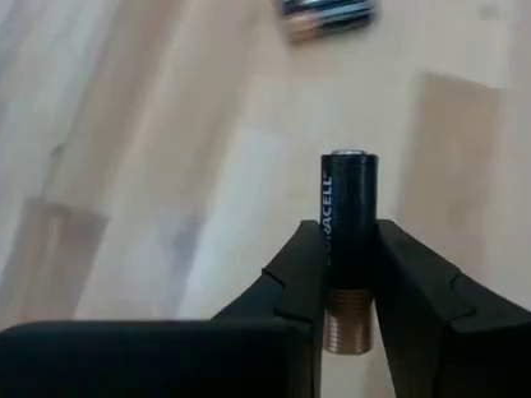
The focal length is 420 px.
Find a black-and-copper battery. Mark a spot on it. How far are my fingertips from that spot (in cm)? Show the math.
Where the fingertips would meet: at (344, 245), depth: about 11.0 cm
Black-and-copper battery: at (349, 166), depth: about 10.0 cm
Forward = object depth - fingertip depth = 10.0 - 11.0 = -1.0 cm
Right of the fingertips: about 0.0 cm
Down from the fingertips: about -2.1 cm
Total distance = sqrt(forward^2 + right^2 + down^2) = sqrt((-1.0)^2 + 0.0^2 + (-2.1)^2) = 2.3 cm
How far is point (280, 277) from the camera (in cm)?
7.4
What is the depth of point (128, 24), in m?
0.217
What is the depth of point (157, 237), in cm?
19.1
